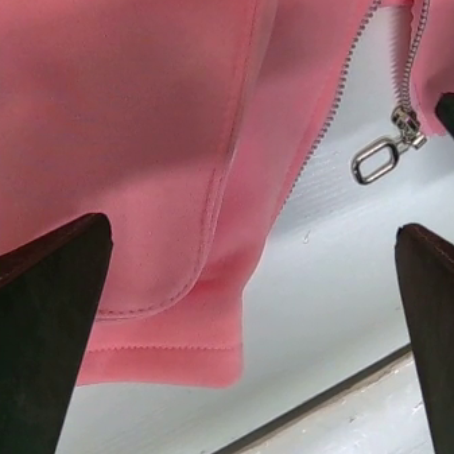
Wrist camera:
the zipper slider horizontal side vs hand:
right
the zipper teeth near (403, 78) left-right relation to gripper:
right
gripper advance needed to reach the zipper teeth near (403, 78):
9.3 cm
